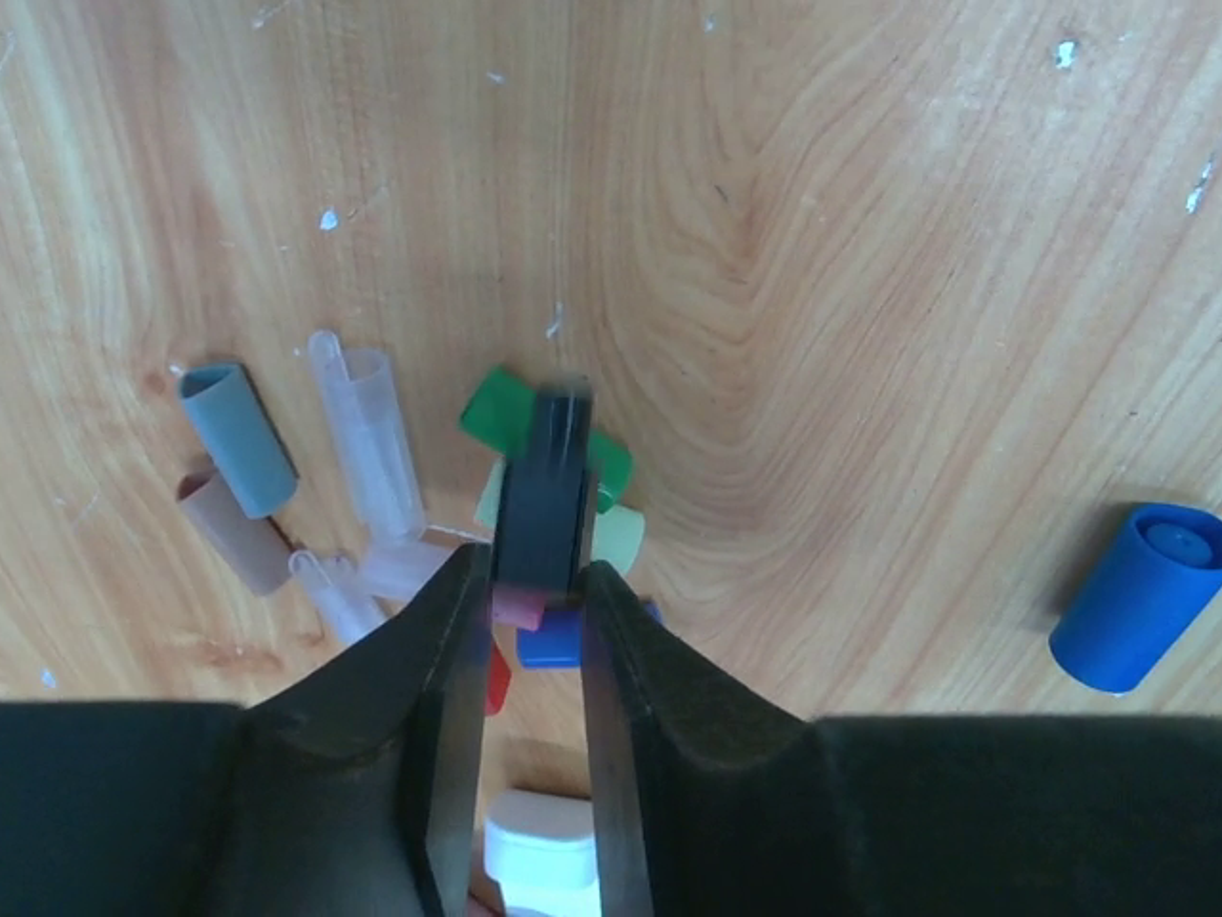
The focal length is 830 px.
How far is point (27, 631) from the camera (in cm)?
24.1
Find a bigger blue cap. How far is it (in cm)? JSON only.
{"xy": [1171, 562], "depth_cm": 12.2}
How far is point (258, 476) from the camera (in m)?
0.162
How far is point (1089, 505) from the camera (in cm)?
13.3
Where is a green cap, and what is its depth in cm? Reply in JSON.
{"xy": [495, 419], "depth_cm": 14.2}
